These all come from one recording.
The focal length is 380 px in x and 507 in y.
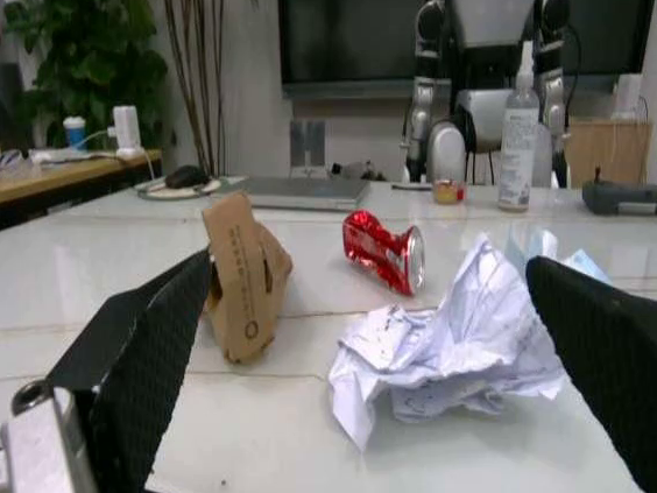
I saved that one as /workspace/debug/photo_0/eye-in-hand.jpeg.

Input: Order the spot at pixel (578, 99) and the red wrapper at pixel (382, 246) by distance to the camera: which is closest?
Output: red wrapper at pixel (382, 246)
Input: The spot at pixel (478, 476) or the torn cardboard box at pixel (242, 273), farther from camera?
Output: torn cardboard box at pixel (242, 273)
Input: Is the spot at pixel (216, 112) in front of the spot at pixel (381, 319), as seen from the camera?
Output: no
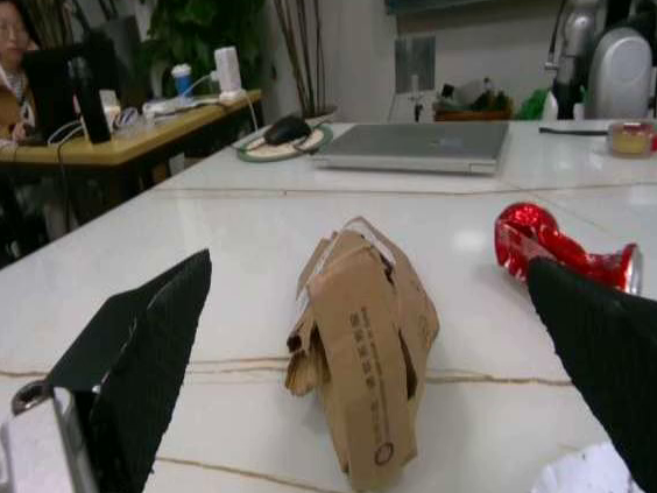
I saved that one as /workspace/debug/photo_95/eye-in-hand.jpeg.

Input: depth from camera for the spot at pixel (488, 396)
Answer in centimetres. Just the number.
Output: 26.0
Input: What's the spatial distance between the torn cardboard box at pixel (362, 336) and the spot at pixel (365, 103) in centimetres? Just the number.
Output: 252.2
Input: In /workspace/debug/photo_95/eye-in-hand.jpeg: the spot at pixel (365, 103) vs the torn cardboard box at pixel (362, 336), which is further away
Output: spot at pixel (365, 103)
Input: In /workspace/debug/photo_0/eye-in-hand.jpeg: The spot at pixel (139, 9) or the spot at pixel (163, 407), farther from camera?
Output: spot at pixel (139, 9)
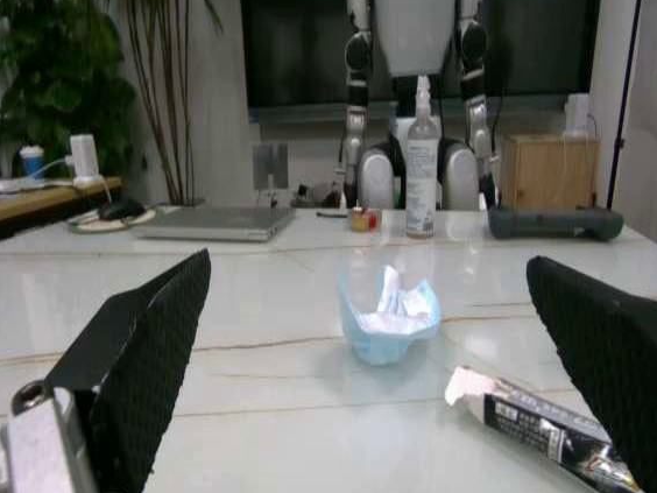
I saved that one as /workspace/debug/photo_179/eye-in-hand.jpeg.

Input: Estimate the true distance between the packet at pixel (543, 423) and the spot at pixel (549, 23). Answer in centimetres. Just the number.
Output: 220.6
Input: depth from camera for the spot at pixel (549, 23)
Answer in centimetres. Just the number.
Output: 197.2
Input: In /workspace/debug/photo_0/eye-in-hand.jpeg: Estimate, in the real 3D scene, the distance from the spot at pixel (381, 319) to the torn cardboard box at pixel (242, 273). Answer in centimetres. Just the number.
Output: 11.6
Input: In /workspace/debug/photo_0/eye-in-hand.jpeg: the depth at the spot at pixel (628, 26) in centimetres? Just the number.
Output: 188.3
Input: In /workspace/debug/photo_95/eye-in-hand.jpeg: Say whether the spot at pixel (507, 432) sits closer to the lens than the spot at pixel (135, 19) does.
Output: yes
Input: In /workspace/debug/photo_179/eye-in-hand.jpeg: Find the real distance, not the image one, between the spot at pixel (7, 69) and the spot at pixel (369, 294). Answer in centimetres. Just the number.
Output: 286.4
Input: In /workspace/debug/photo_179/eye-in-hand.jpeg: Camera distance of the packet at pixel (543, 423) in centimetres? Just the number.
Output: 25.8
